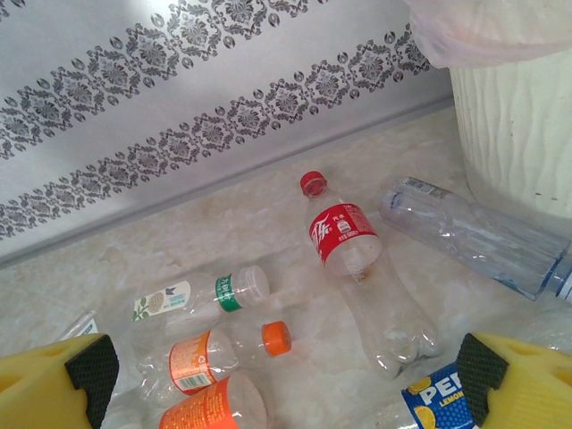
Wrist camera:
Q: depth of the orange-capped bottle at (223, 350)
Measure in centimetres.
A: approx. 34.0 cm
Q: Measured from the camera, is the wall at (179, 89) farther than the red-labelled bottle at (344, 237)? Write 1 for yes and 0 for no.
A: 1
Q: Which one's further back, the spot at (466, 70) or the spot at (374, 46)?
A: the spot at (374, 46)
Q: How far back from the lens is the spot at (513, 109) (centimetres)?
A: approx. 21.2 cm
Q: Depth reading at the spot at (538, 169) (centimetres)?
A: approx. 23.4 cm
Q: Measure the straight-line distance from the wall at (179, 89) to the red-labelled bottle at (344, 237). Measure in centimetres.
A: approx. 30.0 cm
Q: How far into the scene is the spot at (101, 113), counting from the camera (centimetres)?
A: approx. 48.3 cm
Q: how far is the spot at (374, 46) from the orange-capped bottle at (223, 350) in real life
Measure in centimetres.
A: approx. 39.1 cm
